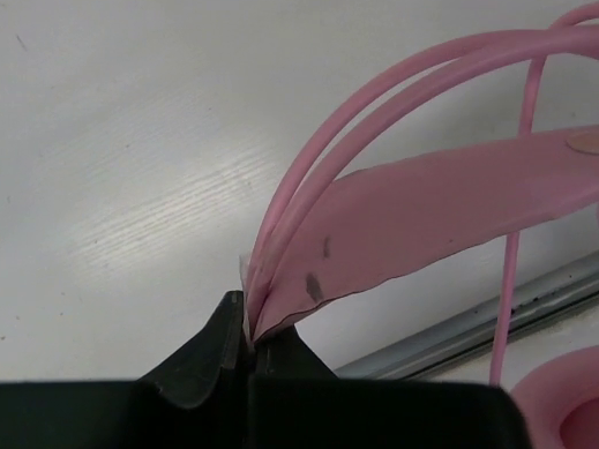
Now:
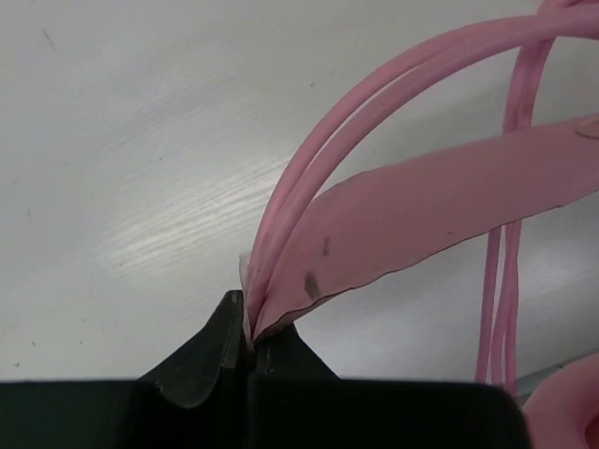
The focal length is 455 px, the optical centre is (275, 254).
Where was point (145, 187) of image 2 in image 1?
[115, 172]
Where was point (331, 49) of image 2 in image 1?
[273, 47]
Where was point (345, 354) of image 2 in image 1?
hidden
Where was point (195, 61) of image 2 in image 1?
[155, 60]
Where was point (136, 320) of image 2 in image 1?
[112, 291]
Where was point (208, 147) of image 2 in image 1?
[169, 135]
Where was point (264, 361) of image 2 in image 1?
on the gripper
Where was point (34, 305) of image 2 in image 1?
[17, 282]
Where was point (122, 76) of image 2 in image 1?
[90, 74]
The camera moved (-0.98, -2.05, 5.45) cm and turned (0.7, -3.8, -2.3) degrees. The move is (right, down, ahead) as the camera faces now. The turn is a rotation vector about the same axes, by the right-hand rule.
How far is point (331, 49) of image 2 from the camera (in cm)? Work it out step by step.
Same point in image 1: (273, 47)
Lens distortion: small
With the camera's turn undone = (273, 47) rotated by (-0.7, 3.8, 2.3) degrees = (311, 54)
Parallax in x = 311 - 331 = -20 px
Pixels from centre = 311 - 275 = 36 px
Depth = (focal length · move right - pixels from centre · move ahead) / parallax = (455 · (-0.98) - 36 · 5.45) / (-20) = (-445.9 - 196.2) / (-20) = -642.1 / (-20) = 32.1 cm
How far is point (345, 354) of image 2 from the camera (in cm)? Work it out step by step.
Same point in image 1: hidden, so can't triangulate
Depth by eye ≈ 35.5 cm
